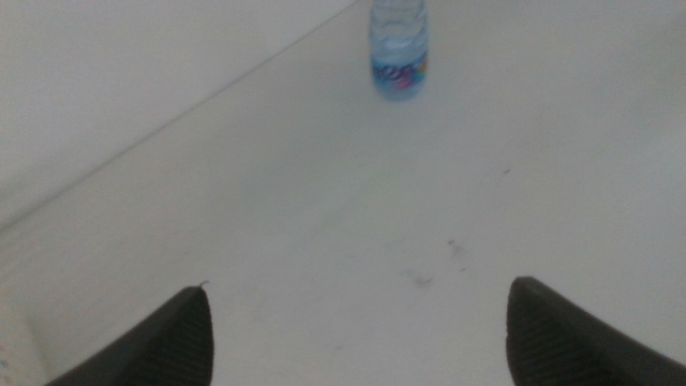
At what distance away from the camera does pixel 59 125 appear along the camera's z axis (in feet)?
1.737

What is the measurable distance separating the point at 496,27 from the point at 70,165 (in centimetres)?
55.0

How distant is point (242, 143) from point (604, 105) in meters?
0.411

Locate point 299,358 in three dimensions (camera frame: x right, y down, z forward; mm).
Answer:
(-38, 147, 432)

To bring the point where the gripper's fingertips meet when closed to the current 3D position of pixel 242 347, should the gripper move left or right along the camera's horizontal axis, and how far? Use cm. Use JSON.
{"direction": "left", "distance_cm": 9.5}

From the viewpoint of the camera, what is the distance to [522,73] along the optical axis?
57.8 centimetres

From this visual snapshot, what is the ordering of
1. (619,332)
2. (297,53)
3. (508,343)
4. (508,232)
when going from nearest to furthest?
(619,332) < (508,343) < (508,232) < (297,53)

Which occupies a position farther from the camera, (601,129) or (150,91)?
(150,91)

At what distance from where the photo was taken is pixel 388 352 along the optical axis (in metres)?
0.423

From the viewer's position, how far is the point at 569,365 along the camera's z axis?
9.1cm

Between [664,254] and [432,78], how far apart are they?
310mm

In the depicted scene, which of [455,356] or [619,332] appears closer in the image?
[619,332]

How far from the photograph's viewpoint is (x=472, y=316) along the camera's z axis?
430 millimetres

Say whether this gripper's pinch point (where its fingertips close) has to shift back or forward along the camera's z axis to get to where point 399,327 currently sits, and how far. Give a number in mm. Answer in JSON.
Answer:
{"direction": "forward", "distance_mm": 314}

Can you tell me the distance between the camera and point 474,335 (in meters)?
0.421

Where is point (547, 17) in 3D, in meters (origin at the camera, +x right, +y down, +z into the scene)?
(0.260, -0.223, 0.621)

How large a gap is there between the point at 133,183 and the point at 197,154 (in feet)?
0.265

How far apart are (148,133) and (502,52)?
0.452 m

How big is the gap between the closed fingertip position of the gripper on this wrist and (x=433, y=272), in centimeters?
35.0

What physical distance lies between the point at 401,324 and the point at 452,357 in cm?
5.1

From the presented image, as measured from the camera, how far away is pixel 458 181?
0.510 meters

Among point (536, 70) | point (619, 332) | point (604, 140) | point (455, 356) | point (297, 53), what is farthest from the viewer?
point (297, 53)

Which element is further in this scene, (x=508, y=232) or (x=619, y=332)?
(x=508, y=232)

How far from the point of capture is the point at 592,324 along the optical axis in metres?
0.092

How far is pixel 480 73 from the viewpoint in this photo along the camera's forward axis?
590mm

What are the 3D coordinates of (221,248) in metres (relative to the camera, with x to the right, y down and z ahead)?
(-0.127, 0.058, 0.507)

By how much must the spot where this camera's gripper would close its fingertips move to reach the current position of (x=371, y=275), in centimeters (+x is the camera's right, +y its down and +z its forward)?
(2.3, 4.8, 34.6)
